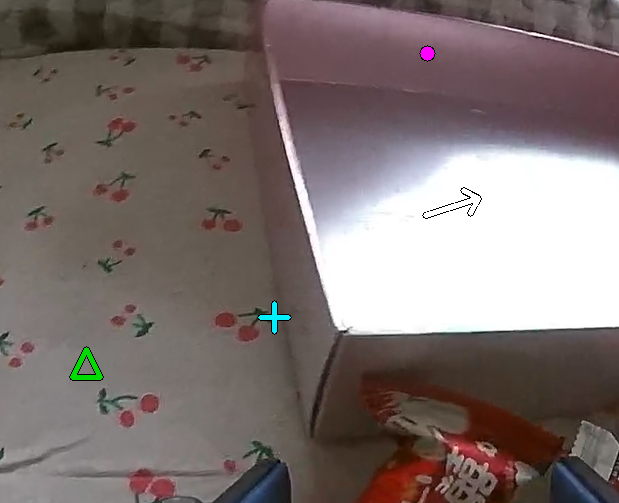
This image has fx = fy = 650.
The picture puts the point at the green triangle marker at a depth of 18 centimeters.
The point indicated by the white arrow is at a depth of 27 centimeters.
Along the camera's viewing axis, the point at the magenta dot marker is 31 centimeters out.
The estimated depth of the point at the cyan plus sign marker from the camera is 21 centimeters.
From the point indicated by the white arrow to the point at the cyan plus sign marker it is 11 centimeters.
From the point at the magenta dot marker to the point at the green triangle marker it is 22 centimeters.
